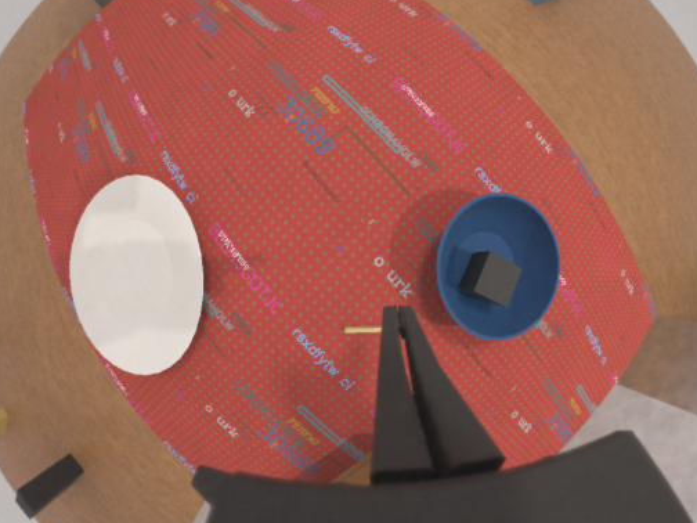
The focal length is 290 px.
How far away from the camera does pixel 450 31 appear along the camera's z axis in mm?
246

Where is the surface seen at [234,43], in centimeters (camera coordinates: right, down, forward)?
(-13.4, -24.0, 24.4)

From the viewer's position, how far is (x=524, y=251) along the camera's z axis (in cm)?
23.3

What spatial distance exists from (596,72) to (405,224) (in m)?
1.656

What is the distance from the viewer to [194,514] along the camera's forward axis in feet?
2.794

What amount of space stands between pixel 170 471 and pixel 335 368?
125.6cm

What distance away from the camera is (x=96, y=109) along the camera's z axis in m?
0.243

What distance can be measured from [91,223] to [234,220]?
181mm

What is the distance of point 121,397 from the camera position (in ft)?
2.795

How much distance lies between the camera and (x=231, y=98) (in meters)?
0.244

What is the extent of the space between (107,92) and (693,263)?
8.411 ft

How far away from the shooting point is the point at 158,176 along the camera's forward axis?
0.244 meters

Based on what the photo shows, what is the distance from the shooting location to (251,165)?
244mm

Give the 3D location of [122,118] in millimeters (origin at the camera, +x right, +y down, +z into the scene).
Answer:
(-274, -163, 243)
